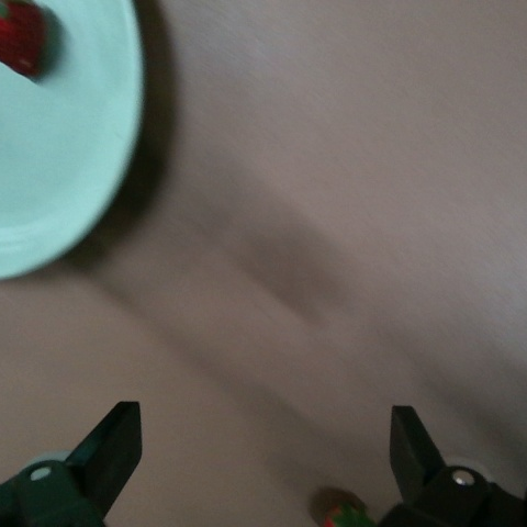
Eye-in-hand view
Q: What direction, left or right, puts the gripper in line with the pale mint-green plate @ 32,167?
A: left
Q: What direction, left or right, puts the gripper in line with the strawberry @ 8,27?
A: left
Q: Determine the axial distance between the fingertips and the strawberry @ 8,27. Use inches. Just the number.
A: 1.2
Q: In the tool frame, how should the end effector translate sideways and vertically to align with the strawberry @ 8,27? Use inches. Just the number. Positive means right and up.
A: -4.4, 6.4
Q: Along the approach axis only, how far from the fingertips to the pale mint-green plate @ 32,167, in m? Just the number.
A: 0.060
